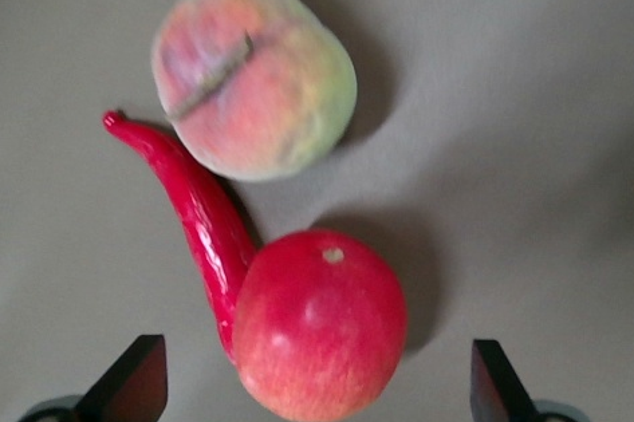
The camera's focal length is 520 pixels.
**Would lining up on the peach mean heading right?**
no

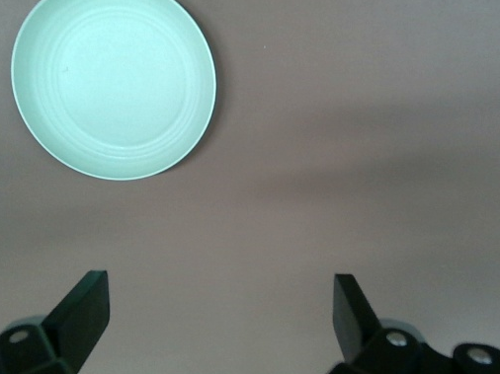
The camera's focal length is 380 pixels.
**Would lining up on the plate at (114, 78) mean heading right?**
no

